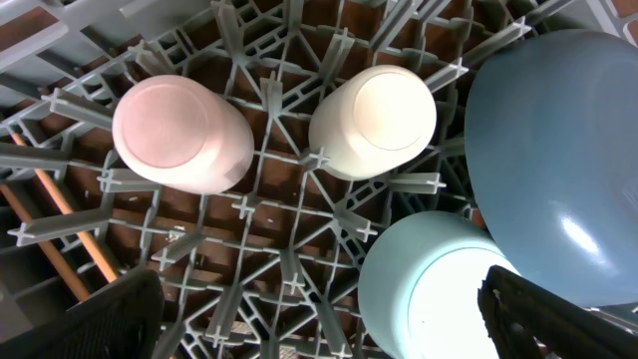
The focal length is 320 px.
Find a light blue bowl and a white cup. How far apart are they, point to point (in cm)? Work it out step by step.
Light blue bowl: pixel (552, 110), depth ≈ 18.6 cm
White cup: pixel (373, 123), depth ≈ 17.6 cm
Gap in the image plane ≈ 10.7 cm
Depth gap = 18.6 - 17.6 = 1.0 cm
Total distance = √(gap in the image plane² + depth gap²) = √(10.7² + 1.0²) = 10.7 cm
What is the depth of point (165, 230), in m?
0.254
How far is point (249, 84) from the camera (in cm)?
26.9
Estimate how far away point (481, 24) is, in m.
0.276
